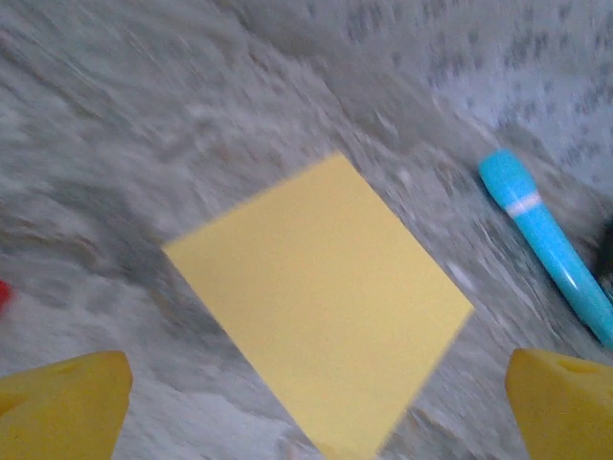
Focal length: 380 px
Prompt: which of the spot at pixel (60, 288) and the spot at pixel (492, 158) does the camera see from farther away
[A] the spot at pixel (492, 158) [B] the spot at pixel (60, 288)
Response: A

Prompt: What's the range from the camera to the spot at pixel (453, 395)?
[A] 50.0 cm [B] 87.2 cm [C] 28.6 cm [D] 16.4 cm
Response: C

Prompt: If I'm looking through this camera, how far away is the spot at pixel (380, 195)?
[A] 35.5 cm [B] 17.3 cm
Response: A

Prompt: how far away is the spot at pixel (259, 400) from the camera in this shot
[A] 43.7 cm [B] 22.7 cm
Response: B

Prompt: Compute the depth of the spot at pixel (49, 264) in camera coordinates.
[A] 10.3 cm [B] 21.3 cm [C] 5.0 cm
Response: B

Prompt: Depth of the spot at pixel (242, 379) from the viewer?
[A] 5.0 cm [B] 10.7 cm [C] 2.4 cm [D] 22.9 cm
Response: D

